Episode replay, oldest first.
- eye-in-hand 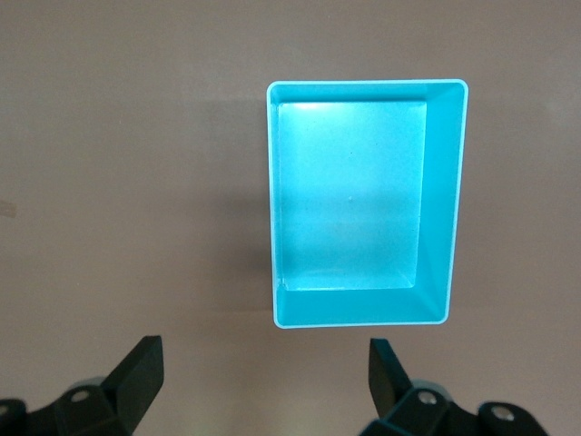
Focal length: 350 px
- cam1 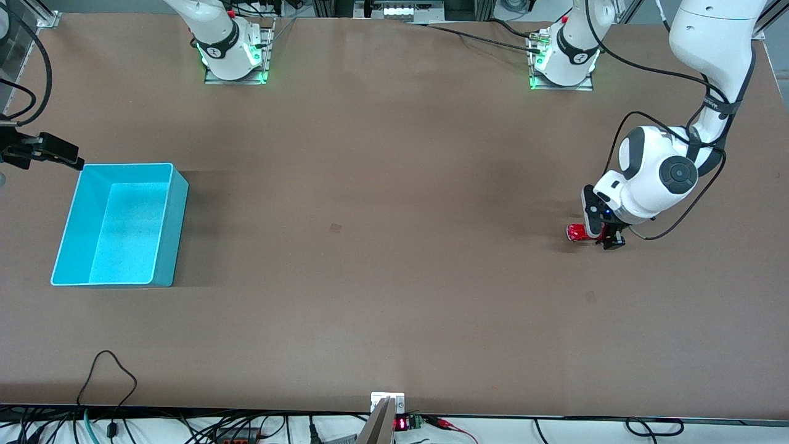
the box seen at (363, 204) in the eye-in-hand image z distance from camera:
54.6 centimetres
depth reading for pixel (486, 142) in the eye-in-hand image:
52.6 centimetres
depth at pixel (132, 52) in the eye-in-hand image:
48.7 centimetres
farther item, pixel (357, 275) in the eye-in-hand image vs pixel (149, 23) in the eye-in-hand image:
Pixel (357, 275) in the eye-in-hand image
